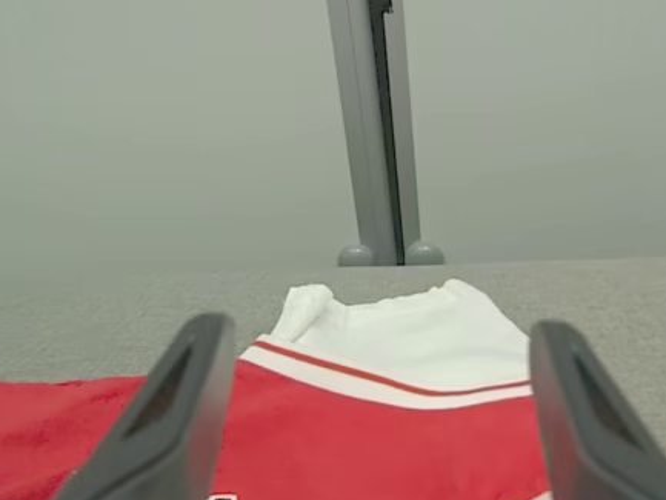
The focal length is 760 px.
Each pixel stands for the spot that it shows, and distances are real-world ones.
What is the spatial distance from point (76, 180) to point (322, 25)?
314 mm

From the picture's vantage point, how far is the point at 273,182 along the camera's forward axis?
0.763 m

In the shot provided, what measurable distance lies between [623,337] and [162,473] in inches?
12.55

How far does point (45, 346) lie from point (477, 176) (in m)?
0.438

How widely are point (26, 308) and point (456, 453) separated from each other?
1.039ft

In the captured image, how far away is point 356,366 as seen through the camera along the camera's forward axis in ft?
1.097

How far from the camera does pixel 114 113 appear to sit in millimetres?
763

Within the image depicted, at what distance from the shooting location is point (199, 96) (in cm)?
73.8

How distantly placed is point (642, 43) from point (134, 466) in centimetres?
65.6

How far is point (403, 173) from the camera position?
0.734 metres

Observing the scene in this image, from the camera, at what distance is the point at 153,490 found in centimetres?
7.9

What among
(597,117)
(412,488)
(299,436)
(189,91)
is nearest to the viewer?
(412,488)

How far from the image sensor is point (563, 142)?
2.254 feet

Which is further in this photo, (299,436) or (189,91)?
(189,91)

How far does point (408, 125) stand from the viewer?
71.1 cm

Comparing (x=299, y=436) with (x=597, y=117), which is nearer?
(x=299, y=436)

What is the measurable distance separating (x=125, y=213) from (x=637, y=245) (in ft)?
1.729

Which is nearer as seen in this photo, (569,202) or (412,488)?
(412,488)

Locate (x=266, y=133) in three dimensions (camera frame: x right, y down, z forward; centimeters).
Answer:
(-6.5, -11.3, 74.0)

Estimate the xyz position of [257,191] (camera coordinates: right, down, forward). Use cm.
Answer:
(-7.7, -5.9, 77.0)

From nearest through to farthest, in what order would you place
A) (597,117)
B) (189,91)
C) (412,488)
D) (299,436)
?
(412,488) → (299,436) → (597,117) → (189,91)

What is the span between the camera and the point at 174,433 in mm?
85

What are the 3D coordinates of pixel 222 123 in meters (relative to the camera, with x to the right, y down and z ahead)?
(-0.108, -0.122, 0.744)
